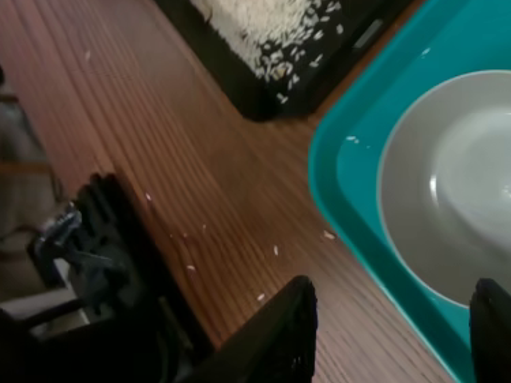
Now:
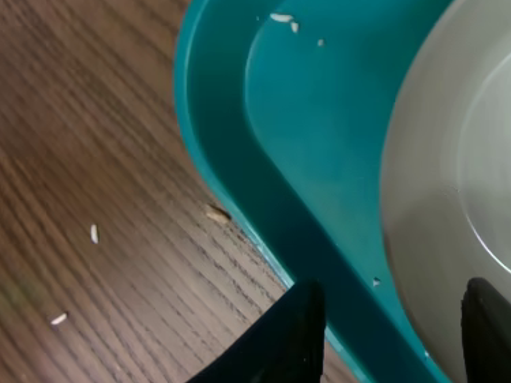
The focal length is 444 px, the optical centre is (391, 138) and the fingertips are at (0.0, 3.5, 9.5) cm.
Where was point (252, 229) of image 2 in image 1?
[347, 240]
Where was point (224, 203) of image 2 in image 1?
[332, 227]
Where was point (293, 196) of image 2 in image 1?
[365, 224]
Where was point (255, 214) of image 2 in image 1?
[345, 229]
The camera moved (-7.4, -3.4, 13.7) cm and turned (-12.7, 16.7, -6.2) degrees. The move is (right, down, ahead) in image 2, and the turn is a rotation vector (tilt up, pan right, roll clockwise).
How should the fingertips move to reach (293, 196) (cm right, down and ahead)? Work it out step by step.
Match in image 1: (365, 224)
Lens distortion: small
Corrected for the turn = (365, 224) rotated by (12.7, -16.7, 6.2) degrees = (226, 116)
Shift in y = 116 - 196 = -80 px
Pixels from centre = 116 - 138 = -22 px
Depth = (focal length * move down - pixels from centre * move ahead) / shift = (444 * (-3.4) - (-22) * 13.7) / (-80) = (-1509.6 - (-301.4)) / (-80) = -1208.2 / (-80) = 15.1 cm
Right of the camera = (x - centre x) * depth / focal length = (293 - 391) * 15.1 / 444 = -3.3 cm
Down from the camera = (y - centre y) * depth / focal length = (196 - 138) * 15.1 / 444 = 2.0 cm
Offset = (right, down, depth) - fingertips = (-3.3, 2.0, 15.1) - (0.0, 3.5, 9.5) = (-3.3, -1.5, 5.6) cm
Between the fingers? no
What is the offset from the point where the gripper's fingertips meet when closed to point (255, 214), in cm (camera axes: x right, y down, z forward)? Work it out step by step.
Match in image 1: (345, 229)
Lens distortion: small
Corrected for the turn = (345, 229) rotated by (12.7, -16.7, 6.2) degrees = (203, 119)
Shift in y = 119 - 214 = -95 px
Pixels from centre = 119 - 138 = -19 px
Depth = (focal length * move down - pixels from centre * move ahead) / shift = (444 * (-3.4) - (-19) * 13.7) / (-95) = (-1509.6 - (-260.3)) / (-95) = -1249.3 / (-95) = 13.2 cm
Right of the camera = (x - centre x) * depth / focal length = (255 - 391) * 13.2 / 444 = -4.0 cm
Down from the camera = (y - centre y) * depth / focal length = (214 - 138) * 13.2 / 444 = 2.3 cm
Offset = (right, down, depth) - fingertips = (-4.0, 2.3, 13.2) - (0.0, 3.5, 9.5) = (-4.0, -1.2, 3.7) cm
Between the fingers? no
